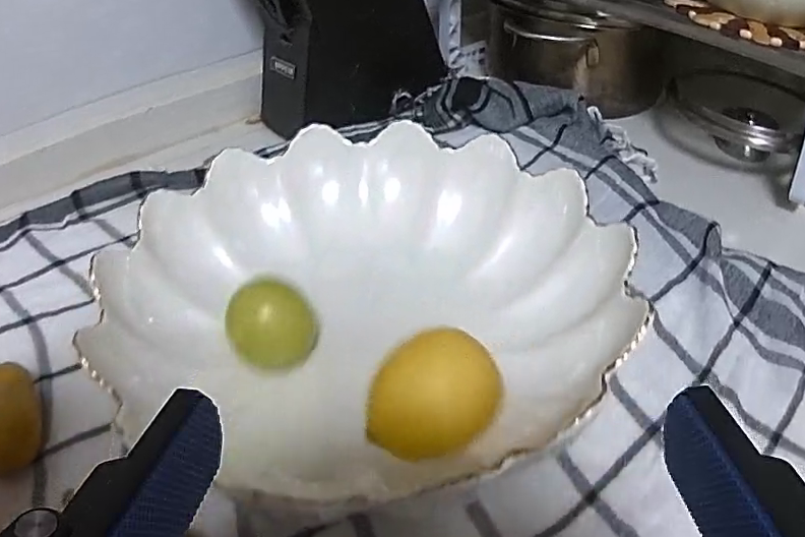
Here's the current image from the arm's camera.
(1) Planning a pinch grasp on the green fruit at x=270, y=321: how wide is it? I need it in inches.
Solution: around 2.0 in
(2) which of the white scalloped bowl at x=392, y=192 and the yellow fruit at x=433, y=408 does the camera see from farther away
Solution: the white scalloped bowl
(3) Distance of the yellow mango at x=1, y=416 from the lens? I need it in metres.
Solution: around 0.250 m
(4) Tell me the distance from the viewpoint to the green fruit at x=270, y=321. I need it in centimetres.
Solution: around 31.1 cm
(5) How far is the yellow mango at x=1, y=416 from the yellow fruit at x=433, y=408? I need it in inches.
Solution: around 8.7 in
